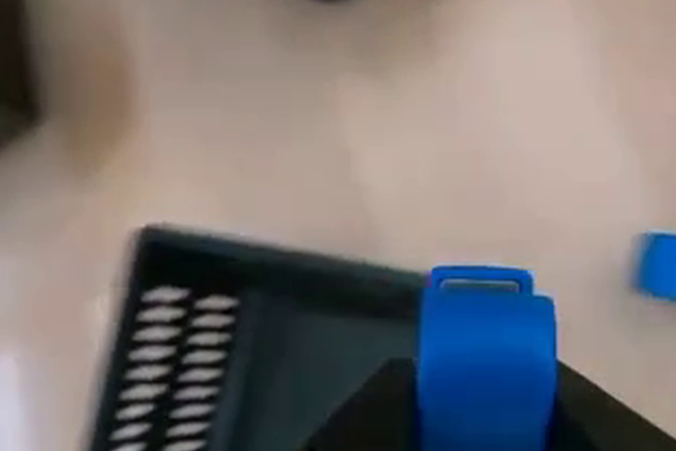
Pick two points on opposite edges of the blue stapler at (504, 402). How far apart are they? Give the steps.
True size ≈ 1.7 cm
Edge pixels: (417, 402), (552, 403)
Size in pixels = √((552 − 417)² + (403 − 402)²) = 135 px
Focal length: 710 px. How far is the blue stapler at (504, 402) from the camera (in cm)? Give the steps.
Depth = focal length × true size / size in pixels = 710 × 1.7 / 135 = 8.9 cm
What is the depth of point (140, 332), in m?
0.239
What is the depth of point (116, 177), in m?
0.317
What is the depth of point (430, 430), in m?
0.090
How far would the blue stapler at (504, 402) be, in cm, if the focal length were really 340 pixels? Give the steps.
Depth = focal length × true size / size in pixels = 340 × 1.7 / 135 = 4.3 cm
